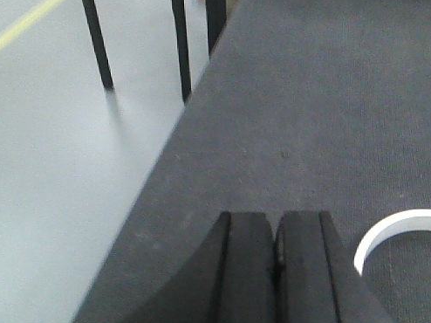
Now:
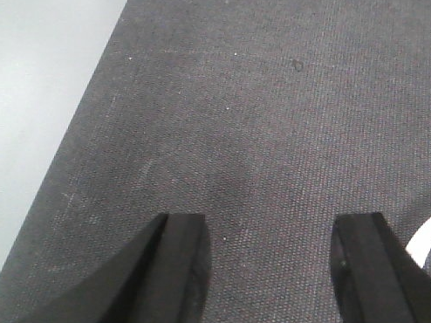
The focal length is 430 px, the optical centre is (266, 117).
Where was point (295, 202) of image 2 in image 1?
hidden
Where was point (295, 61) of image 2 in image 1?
[283, 153]
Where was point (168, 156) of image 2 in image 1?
[203, 209]
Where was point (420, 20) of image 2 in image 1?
[361, 128]
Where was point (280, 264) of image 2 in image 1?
hidden
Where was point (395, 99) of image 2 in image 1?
[348, 171]
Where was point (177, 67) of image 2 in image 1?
[207, 160]
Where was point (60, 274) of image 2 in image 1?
[135, 277]
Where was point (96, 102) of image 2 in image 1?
[157, 181]
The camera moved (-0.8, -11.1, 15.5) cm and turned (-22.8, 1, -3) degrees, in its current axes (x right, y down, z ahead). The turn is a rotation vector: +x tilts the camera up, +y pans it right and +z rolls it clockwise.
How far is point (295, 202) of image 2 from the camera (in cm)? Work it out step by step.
Match in image 1: hidden, so can't triangulate
Estimated depth ≈ 26.7 cm
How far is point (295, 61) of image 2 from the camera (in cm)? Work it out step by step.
Match in image 1: (283, 153)
Lens distortion: small
Corrected for the turn = (283, 153) rotated by (22.8, -1, 3) degrees = (279, -22)
Disparity in y = -22 - 61 = -83 px
Pixels from centre = -22 - 117 = -139 px
Depth = (focal length × move down - pixels from centre × move ahead) / disparity = (430 × (-11.1) - (-139) × 15.5) / (-83) = (-4773 - (-2154.5)) / (-83) = -2618.5 / (-83) = 31.5 cm
